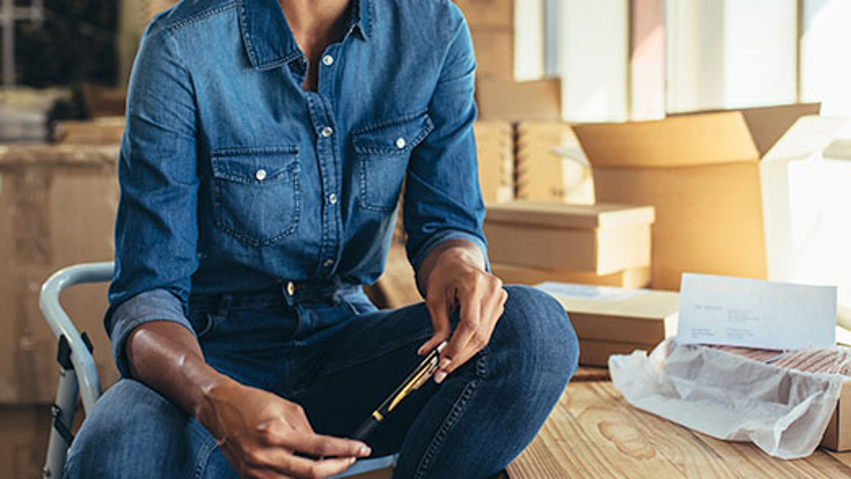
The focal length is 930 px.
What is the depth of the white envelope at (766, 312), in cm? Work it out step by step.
Opposite edges: (678, 307), (836, 320)
Actual size ≈ 21.6 cm
Size in pixels = √((836 − 678)² + (320 − 307)²) = 159 px
Depth = focal length × actual size / size in pixels = 930 × 21.6 / 159 = 126.3 cm
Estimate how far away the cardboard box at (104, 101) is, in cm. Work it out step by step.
Opposite edges: (83, 101), (126, 101)
Actual size ≈ 21.0 cm
Size in pixels = 126 − 83 = 43 px
Depth = focal length × actual size / size in pixels = 930 × 21.0 / 43 = 454.2 cm
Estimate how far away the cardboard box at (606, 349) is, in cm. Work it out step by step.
Opposite edges: (579, 346), (651, 349)
Actual size ≈ 11.3 cm
Size in pixels = √((651 − 579)² + (349 − 346)²) = 72 px
Depth = focal length × actual size / size in pixels = 930 × 11.3 / 72 = 146.0 cm
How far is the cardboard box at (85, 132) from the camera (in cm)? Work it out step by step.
Opposite edges: (54, 130), (123, 130)
Actual size ≈ 22.4 cm
Size in pixels = 123 − 54 = 69 px
Depth = focal length × actual size / size in pixels = 930 × 22.4 / 69 = 301.9 cm
